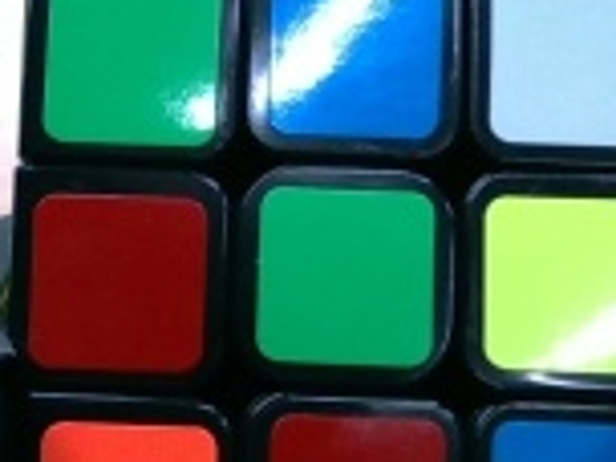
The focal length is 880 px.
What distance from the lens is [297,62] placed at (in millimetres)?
81

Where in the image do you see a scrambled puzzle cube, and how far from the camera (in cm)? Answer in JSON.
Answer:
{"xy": [350, 277], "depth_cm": 8.0}

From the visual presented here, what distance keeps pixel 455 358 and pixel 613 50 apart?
0.102 feet

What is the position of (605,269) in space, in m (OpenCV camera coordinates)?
(0.026, 0.003, 0.081)

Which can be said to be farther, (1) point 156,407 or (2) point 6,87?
(2) point 6,87

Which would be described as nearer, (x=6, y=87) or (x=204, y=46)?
(x=204, y=46)

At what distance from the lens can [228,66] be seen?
0.080 metres

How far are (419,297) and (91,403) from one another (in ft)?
0.101

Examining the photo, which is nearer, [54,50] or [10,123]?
[54,50]

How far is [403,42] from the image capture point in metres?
0.082

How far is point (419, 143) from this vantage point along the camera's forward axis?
0.267 ft

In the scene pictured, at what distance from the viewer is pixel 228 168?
0.081 m

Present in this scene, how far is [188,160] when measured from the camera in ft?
0.259

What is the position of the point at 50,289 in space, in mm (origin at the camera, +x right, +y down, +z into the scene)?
(-23, 5, 77)

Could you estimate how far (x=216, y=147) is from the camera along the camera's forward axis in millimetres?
79

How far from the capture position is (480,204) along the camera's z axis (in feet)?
0.265
